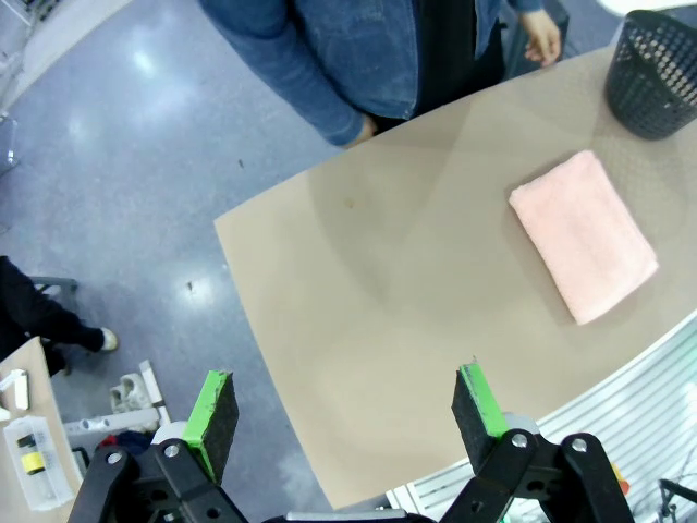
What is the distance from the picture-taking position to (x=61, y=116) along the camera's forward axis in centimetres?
212.3

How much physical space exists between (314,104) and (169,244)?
141.3 cm

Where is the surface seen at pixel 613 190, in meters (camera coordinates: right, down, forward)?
(0.475, -0.138, 0.584)

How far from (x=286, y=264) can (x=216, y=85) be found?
163.8 cm

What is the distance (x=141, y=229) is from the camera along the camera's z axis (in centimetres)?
179.1

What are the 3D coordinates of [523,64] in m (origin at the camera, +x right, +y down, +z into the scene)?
(0.765, -0.882, 1.444)

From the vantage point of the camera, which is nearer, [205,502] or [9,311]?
[205,502]

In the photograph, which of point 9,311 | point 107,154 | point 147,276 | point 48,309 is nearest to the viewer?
point 9,311

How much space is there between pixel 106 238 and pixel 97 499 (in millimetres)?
2146

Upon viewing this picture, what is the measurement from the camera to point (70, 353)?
1.747m

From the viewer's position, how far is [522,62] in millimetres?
1437

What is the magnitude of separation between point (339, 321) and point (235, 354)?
1070 mm

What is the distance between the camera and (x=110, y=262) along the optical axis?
179.4 cm

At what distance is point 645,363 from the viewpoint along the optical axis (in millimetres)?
686

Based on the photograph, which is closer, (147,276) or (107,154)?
(147,276)

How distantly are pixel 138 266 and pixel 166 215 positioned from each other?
0.287 meters

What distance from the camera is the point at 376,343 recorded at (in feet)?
2.157

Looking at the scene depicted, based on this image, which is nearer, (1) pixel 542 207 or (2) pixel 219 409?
(2) pixel 219 409

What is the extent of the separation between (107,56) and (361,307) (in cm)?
278.7

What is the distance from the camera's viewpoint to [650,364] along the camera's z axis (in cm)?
68.3

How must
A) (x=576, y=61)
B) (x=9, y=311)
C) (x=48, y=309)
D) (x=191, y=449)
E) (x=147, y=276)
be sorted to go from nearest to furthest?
1. (x=191, y=449)
2. (x=576, y=61)
3. (x=9, y=311)
4. (x=48, y=309)
5. (x=147, y=276)

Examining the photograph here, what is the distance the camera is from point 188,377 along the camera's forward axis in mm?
1619

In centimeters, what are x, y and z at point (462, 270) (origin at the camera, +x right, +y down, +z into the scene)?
(19.7, 0.5, 65.8)
